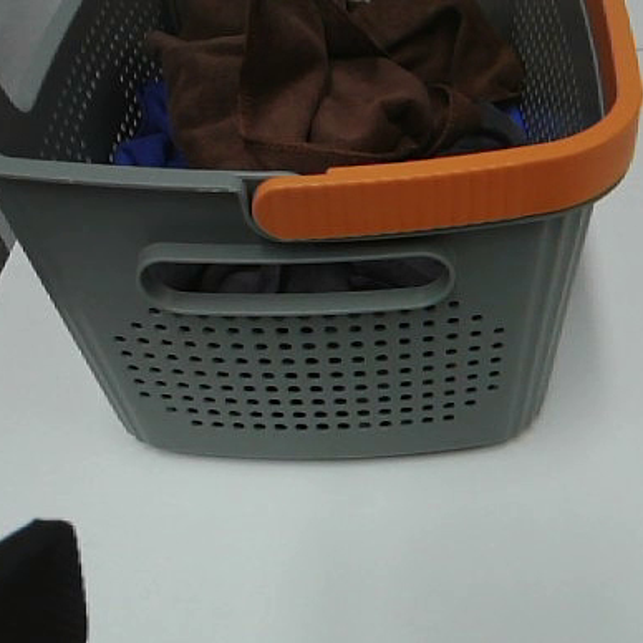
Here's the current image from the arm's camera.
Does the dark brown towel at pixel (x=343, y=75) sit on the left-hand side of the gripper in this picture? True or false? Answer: True
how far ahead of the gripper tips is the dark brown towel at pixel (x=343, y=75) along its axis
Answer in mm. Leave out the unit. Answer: 379
